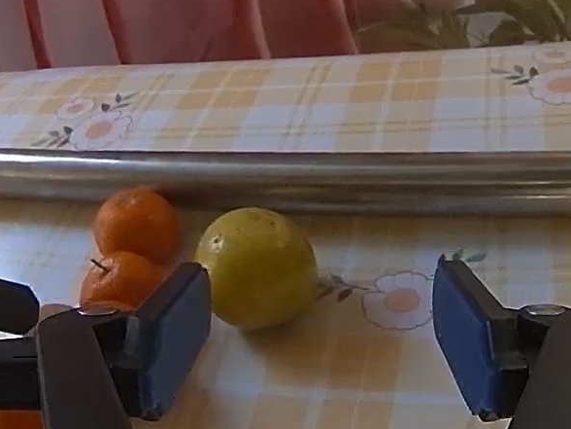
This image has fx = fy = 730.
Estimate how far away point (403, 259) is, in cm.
29.6
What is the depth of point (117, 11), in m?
0.842
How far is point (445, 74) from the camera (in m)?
0.417
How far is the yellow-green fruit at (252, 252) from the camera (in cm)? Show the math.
Real span ≈ 4.7 cm
Edges: (237, 209), (279, 326)
Apparent span = √((279 − 237)² + (326 − 209)²) = 124 px
Depth = focal length × real span / apparent span = 730 × 4.7 / 124 = 27.7 cm
